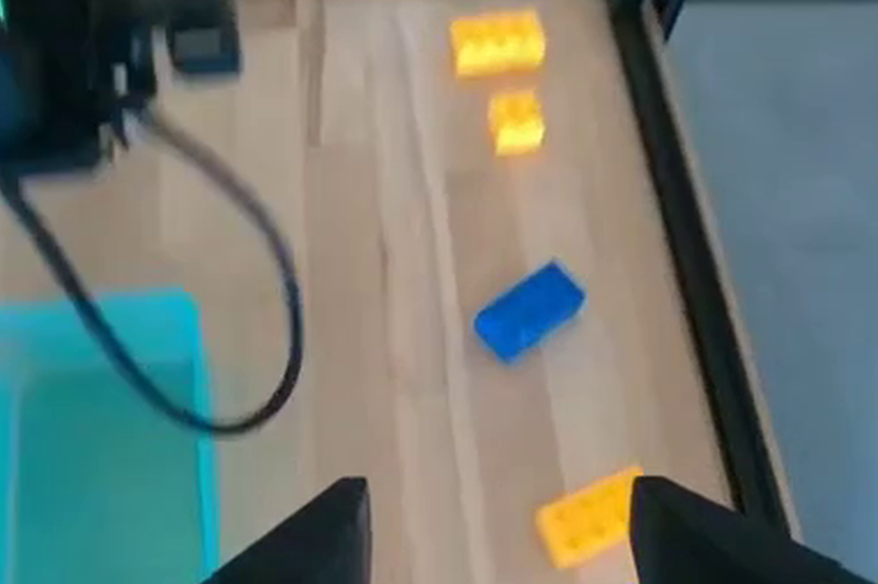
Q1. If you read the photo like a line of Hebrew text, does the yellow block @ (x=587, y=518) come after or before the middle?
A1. before

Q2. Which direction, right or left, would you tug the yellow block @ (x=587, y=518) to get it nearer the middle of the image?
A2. left

